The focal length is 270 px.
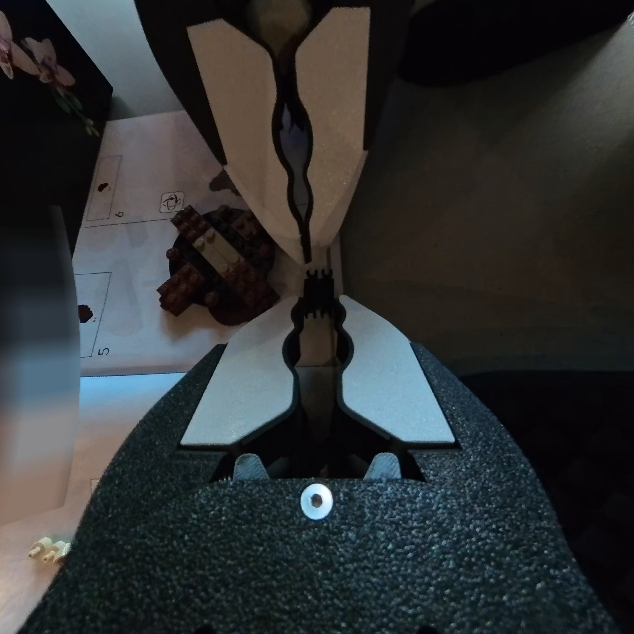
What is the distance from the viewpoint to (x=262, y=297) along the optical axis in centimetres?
14.4

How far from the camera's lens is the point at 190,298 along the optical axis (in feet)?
0.50

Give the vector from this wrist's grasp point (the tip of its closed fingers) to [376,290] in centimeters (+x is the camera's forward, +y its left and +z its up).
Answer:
(0.4, -3.3, 0.6)

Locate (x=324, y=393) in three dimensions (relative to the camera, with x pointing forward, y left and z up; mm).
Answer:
(135, -4, -39)

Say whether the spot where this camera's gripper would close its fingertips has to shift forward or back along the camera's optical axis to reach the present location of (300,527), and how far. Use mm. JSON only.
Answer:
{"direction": "back", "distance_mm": 98}

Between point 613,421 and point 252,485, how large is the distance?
0.14 metres

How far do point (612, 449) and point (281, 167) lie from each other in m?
0.17

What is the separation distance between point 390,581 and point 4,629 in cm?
20.3

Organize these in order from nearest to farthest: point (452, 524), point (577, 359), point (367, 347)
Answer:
point (452, 524) < point (367, 347) < point (577, 359)

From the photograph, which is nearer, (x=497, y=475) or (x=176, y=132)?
(x=497, y=475)

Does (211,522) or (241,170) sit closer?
(211,522)

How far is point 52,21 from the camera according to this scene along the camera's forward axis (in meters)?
0.17

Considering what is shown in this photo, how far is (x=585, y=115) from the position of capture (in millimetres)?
164

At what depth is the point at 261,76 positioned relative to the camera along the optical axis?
96 mm

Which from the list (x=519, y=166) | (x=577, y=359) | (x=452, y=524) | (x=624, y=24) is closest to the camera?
(x=452, y=524)

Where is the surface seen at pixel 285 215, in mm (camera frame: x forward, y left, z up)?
(120, 14, 46)

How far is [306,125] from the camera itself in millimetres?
110

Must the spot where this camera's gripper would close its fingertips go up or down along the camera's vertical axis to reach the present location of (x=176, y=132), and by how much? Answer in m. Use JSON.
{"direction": "up", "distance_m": 0.128}

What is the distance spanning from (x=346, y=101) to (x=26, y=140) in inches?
7.26

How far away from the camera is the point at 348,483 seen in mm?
52

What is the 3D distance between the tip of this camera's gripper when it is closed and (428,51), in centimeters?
18.2

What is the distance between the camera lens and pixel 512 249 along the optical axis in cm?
14.7

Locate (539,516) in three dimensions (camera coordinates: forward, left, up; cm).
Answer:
(5.1, -4.2, -3.8)

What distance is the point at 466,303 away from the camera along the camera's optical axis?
141 millimetres

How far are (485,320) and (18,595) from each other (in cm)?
26.2

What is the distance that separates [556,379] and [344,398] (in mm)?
111

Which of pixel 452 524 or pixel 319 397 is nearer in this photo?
pixel 452 524
